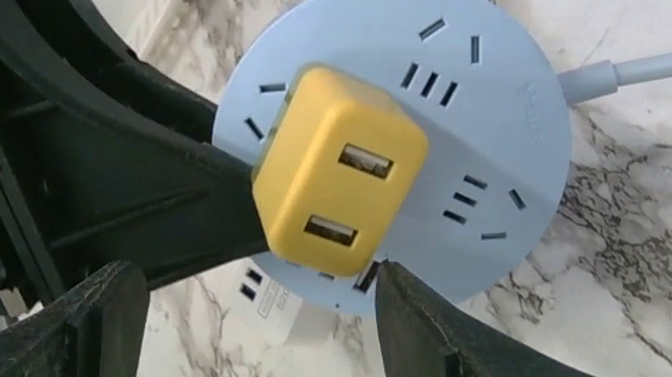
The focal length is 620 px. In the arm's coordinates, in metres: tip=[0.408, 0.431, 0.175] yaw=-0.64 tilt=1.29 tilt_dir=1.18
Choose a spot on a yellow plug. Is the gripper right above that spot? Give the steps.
Yellow plug: pixel (345, 152)
Going straight down, the gripper lands at: (515, 326)
Error right in the image: about 0.030 m, ignoring height (the point only appears left of the landing spot because of the viewpoint)
Error up in the image: about 0.021 m
Image right, in the arm's axes = (cos(yaw), sin(yaw)) = (cos(-0.64), sin(-0.64)) = (0.802, -0.597)
Image up, in the arm's axes = (-sin(yaw), cos(yaw)) = (0.597, 0.802)
Move = error right * image right + error up * image up = 0.030 * (0.802, -0.597) + 0.021 * (0.597, 0.802) = (0.037, -0.001) m
New position = tip + move = (0.408, 0.431) + (0.037, -0.001) = (0.445, 0.430) m
Distance to move = sqrt(0.037^2 + (-0.001)^2) = 0.037 m
Lined up (within 0.02 m)? 0.037 >= 0.02, so no
